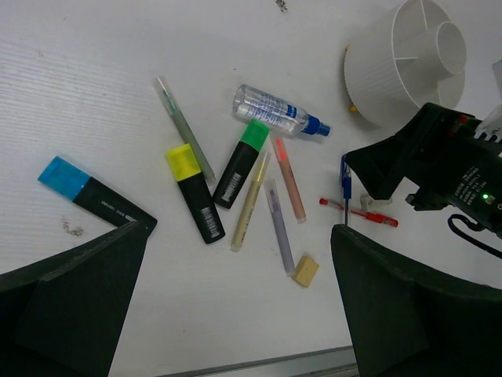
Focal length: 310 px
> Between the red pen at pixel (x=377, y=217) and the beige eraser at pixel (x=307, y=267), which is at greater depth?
the red pen
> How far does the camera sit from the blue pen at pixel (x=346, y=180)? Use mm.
around 409 mm
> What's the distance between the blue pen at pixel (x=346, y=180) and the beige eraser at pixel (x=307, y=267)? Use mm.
around 127 mm
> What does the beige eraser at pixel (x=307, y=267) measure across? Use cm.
around 2.5 cm
